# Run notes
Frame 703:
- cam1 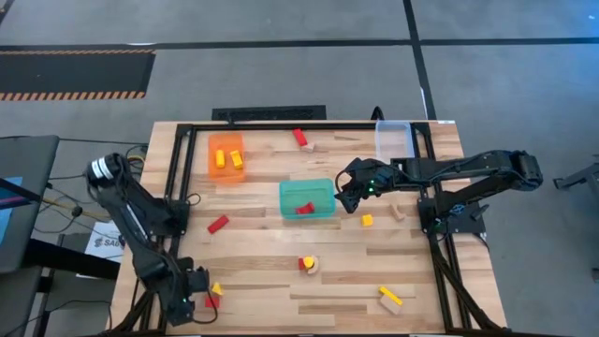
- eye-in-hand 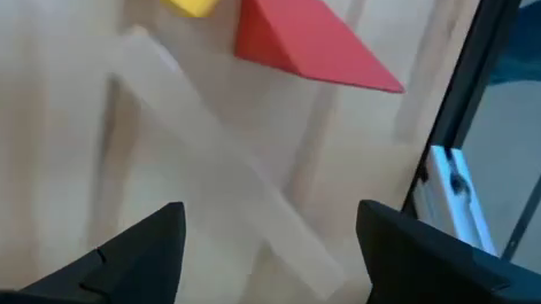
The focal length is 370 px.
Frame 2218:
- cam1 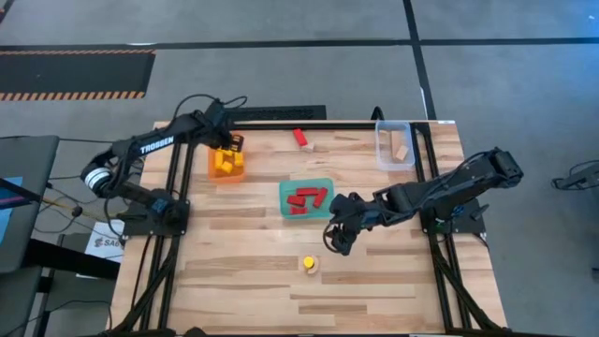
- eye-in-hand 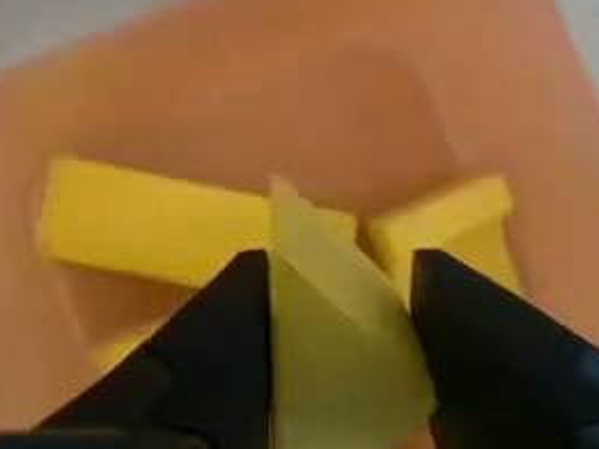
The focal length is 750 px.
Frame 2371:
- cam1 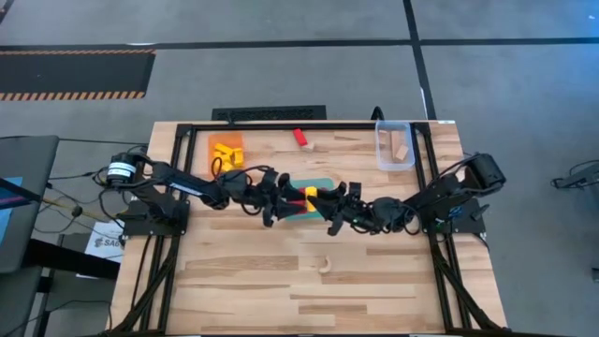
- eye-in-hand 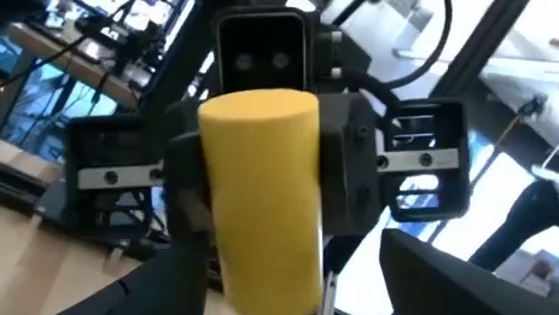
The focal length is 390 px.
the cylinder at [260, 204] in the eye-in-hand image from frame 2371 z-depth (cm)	9.4
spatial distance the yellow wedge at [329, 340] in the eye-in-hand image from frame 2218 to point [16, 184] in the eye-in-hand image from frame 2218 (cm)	12.6
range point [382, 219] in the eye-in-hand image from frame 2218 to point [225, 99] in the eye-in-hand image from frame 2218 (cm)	5.4
